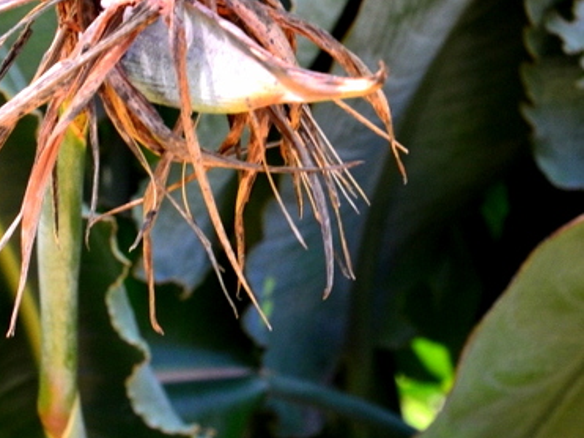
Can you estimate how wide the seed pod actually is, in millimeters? About 35mm
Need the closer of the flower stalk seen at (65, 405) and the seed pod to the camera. The seed pod
